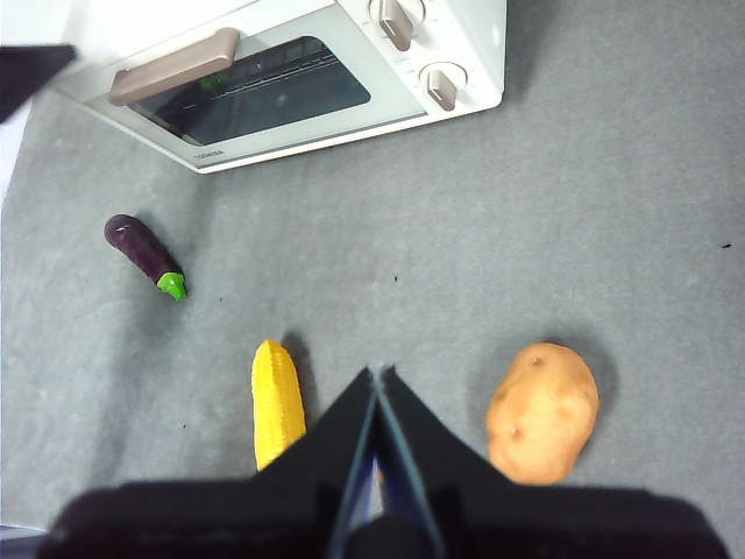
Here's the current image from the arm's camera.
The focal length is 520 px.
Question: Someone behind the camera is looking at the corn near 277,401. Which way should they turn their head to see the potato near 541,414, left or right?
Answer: Right

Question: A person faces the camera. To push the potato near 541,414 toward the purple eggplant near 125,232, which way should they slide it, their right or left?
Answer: Right

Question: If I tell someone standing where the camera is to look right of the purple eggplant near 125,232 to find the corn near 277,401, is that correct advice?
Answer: Yes

